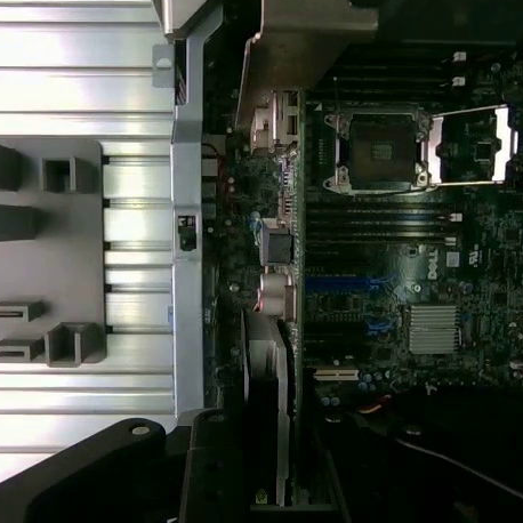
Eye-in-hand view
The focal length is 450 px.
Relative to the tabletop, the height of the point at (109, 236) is 0 centimetres.
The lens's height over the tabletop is 42 centimetres.
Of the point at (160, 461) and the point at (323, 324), the point at (160, 461) is higher.
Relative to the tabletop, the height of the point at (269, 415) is 30 centimetres.
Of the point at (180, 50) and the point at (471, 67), the point at (180, 50) is higher.
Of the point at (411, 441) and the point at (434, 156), the point at (434, 156) is lower.
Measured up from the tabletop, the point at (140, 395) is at 0 centimetres.
